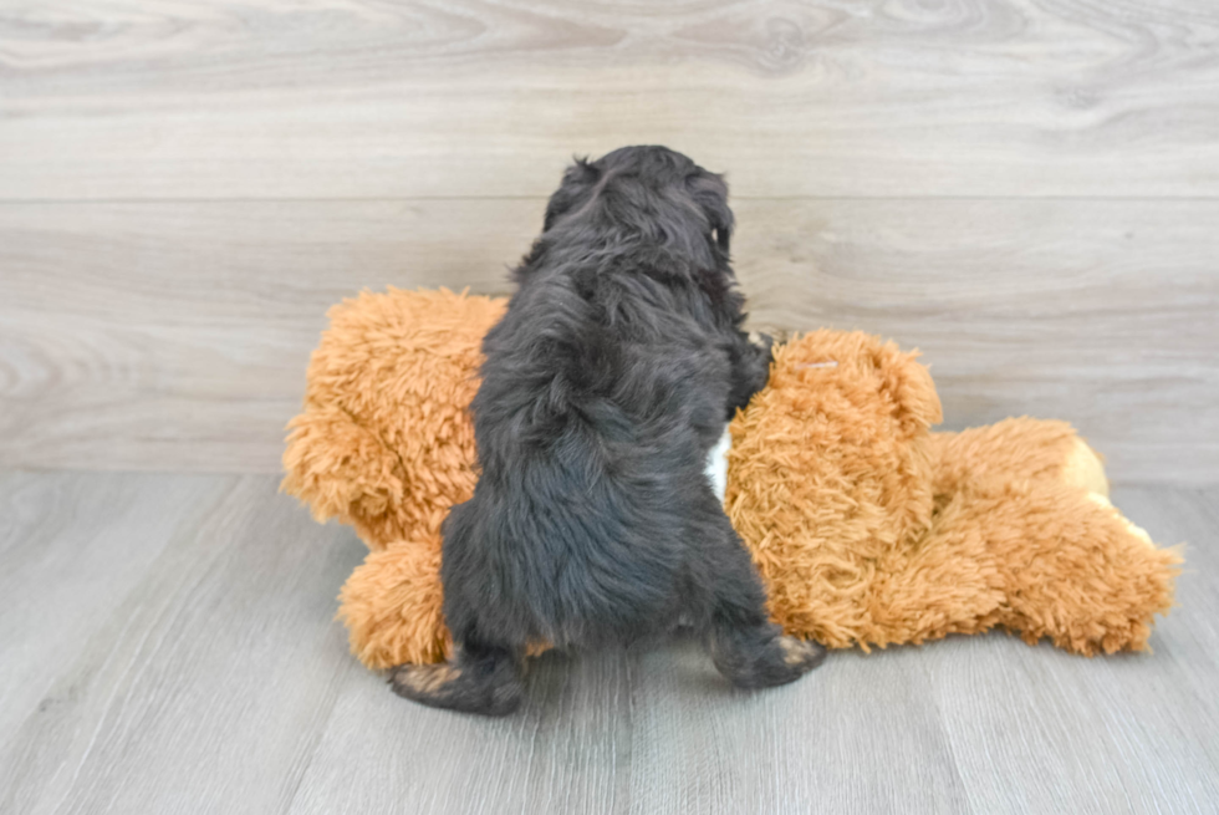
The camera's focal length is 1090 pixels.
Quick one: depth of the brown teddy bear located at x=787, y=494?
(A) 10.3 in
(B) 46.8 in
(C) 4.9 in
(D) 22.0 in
(D)
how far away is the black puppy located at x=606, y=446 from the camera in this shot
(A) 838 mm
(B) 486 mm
(B)
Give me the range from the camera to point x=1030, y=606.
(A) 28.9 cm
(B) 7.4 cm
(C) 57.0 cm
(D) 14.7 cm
(C)
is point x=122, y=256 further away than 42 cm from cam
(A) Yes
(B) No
(A)
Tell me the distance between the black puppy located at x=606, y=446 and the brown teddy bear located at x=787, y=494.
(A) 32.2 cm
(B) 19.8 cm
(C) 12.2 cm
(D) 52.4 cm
(C)
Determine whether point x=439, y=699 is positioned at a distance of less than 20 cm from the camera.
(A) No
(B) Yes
(A)
